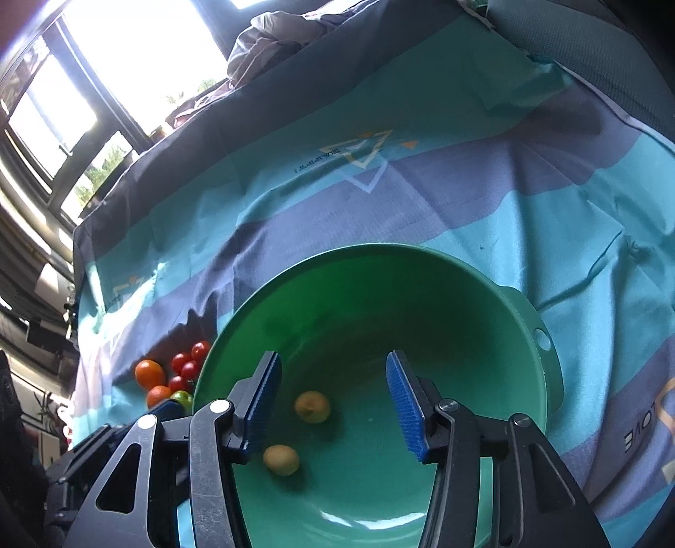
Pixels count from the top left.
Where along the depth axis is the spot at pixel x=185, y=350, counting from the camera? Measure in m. 0.281 m
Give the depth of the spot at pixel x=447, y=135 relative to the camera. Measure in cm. 34.5 cm
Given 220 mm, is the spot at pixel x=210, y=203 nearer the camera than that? Nope
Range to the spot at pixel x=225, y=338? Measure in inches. 6.9 in
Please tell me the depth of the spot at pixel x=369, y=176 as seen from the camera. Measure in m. 0.334 m
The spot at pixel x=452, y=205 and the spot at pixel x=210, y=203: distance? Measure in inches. 16.9 in
